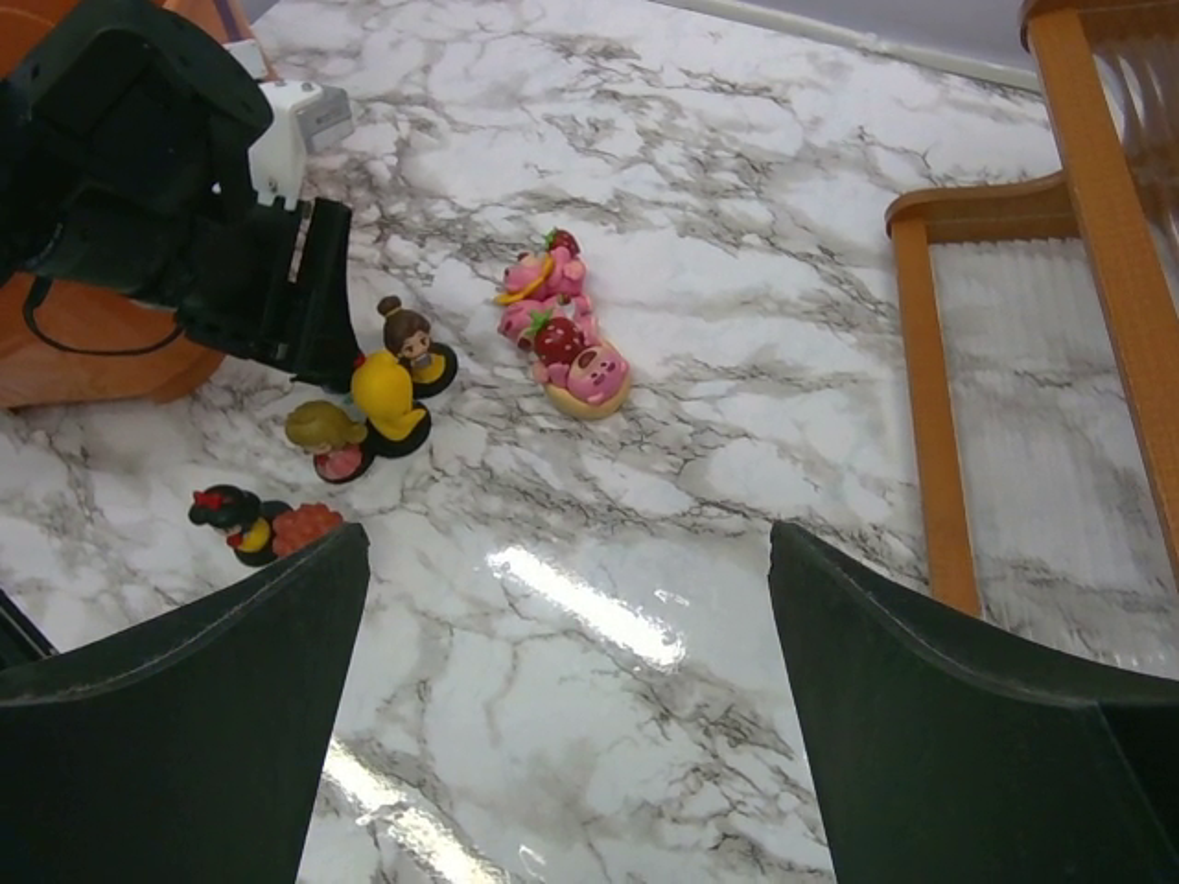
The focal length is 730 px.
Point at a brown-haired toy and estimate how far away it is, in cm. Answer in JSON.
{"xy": [431, 363], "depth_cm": 49.2}
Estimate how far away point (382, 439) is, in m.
0.483
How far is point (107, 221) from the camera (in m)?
0.308
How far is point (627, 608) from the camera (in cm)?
41.1
